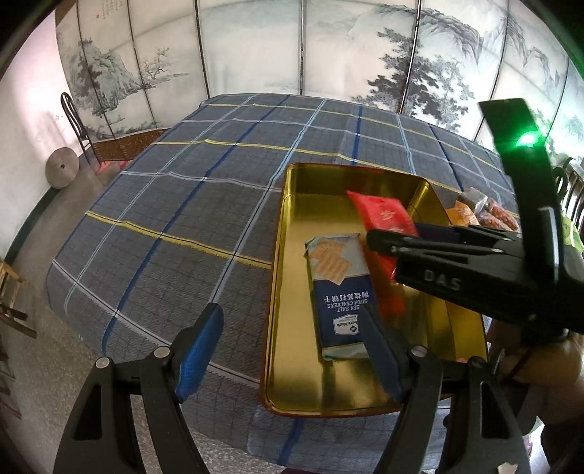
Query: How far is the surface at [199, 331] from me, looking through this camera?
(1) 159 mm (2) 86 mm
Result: 2
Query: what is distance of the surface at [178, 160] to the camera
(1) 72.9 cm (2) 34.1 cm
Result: 2
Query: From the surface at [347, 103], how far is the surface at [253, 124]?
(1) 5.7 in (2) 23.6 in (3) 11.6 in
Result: 3
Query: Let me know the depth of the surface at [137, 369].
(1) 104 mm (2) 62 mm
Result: 2
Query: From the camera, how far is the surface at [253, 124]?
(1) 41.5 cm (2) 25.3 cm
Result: 1
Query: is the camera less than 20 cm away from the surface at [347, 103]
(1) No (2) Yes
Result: 1
